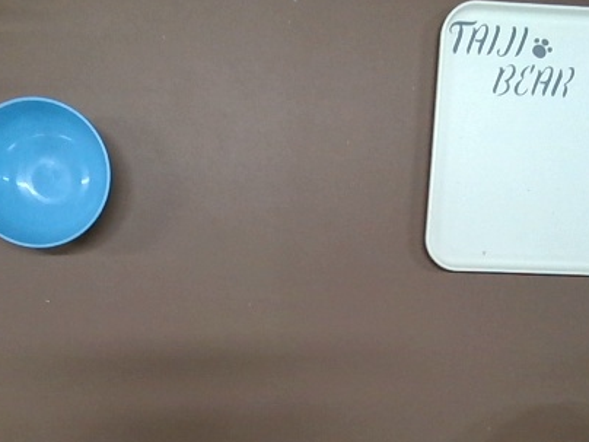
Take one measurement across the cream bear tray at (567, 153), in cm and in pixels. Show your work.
Real size ≈ 26.5 cm
Edge pixels: (563, 272), (572, 7)
Apparent size = √((572 − 563)² + (272 − 7)²) = 265 px
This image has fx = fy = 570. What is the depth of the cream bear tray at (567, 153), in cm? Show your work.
Distance from the camera = focal length × real size ÷ apparent size = 570 × 26.5 ÷ 265 = 57.0 cm
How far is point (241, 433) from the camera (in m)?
0.603
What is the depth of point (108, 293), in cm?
58.0
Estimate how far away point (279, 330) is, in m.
0.590
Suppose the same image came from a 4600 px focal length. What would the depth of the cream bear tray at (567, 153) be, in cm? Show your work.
Distance from the camera = focal length × real size ÷ apparent size = 4600 × 26.5 ÷ 265 = 460.0 cm
